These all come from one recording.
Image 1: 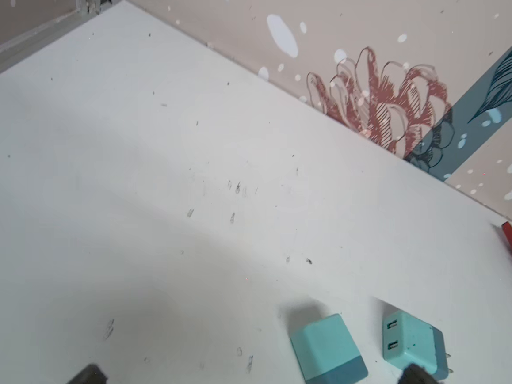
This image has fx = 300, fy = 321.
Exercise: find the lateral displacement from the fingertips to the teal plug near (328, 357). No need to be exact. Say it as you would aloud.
right by fifty-eight millimetres

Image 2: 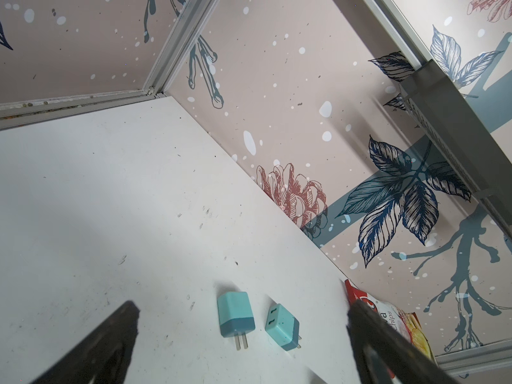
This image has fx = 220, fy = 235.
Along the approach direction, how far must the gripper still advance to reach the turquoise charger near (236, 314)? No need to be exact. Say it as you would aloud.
one hundred sixteen millimetres

